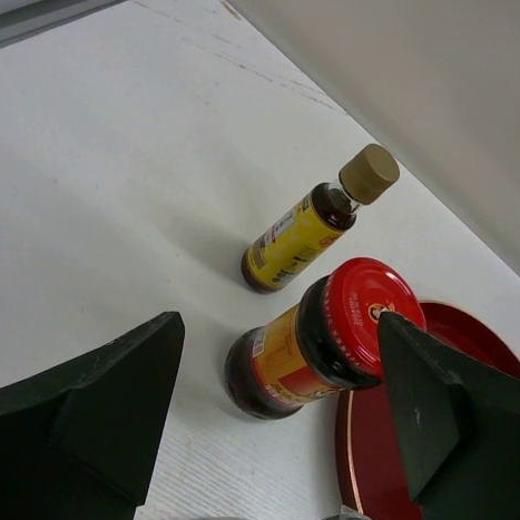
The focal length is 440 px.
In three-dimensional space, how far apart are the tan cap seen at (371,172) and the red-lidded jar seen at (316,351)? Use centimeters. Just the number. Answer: 10.8
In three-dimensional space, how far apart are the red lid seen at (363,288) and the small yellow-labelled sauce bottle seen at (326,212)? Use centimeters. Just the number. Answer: 7.5
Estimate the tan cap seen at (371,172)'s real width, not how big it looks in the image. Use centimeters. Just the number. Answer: 3.5
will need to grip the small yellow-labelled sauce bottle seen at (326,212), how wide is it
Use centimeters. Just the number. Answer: 3.5
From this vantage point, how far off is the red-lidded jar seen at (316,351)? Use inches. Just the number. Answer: 8.8
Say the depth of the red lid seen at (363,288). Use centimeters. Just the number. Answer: 22.5
